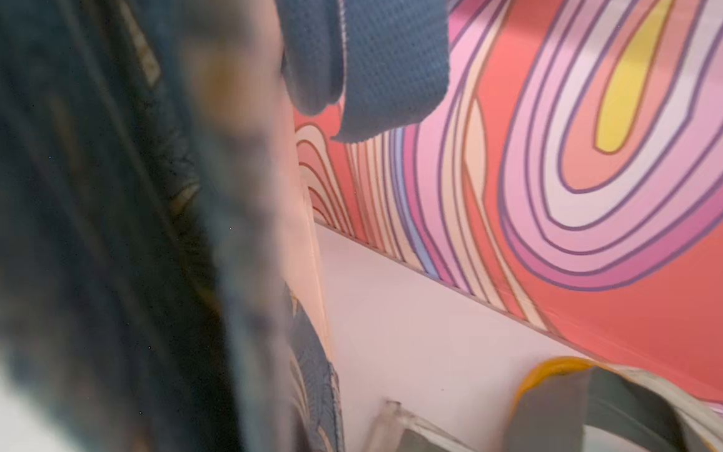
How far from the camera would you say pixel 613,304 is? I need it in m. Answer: Around 0.503 metres
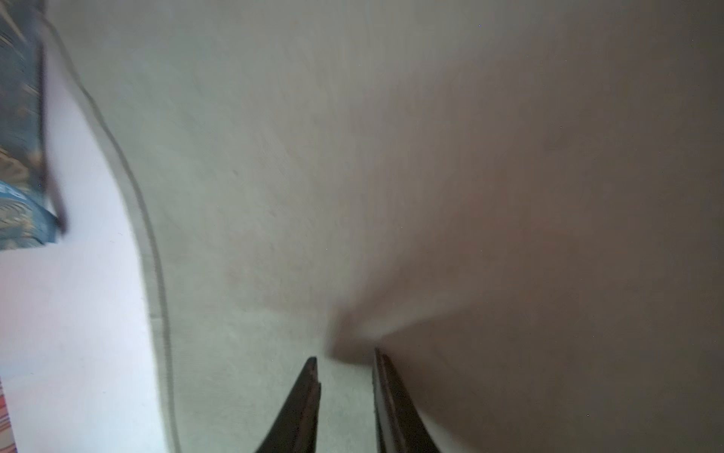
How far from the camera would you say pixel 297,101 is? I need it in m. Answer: Around 0.097 metres
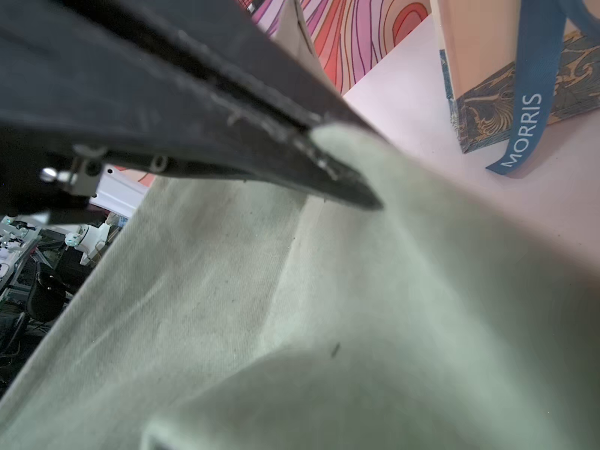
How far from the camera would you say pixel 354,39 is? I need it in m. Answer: Around 0.600 metres
